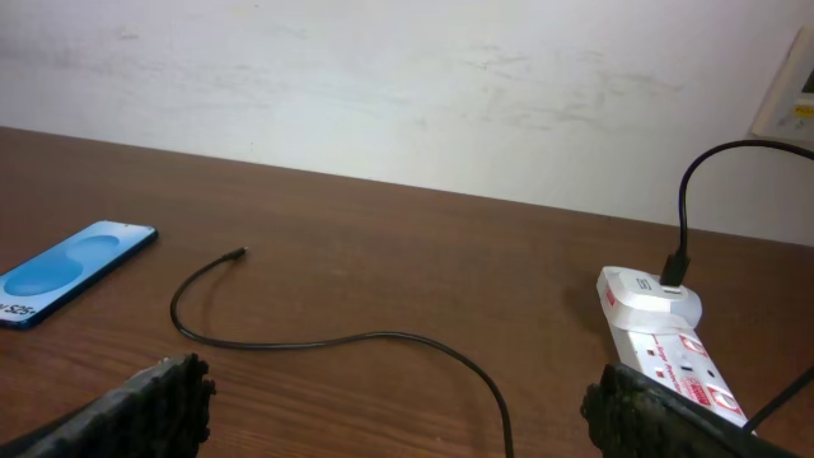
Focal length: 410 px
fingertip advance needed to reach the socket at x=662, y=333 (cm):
20.0
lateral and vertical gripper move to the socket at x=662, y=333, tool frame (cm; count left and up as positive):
(-21.1, -14.8)
